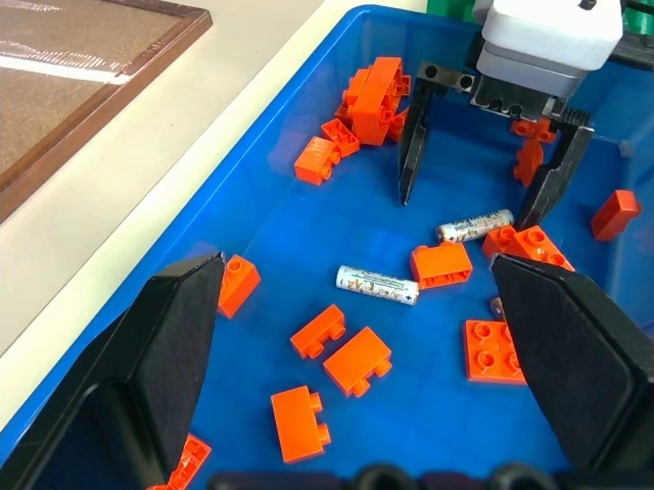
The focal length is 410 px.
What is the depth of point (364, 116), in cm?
25.9
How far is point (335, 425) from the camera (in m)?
0.19
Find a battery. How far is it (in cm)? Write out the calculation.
Location: (353, 280)
Endpoints: (337, 276), (418, 294)
Span in the image = √((418 - 337)² + (294 - 276)²) = 83 px
Physical span ≈ 4.4 cm
Depth = focal length × physical span / span in the image = 410 × 4.4 / 83 = 21.7 cm
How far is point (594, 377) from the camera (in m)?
0.07
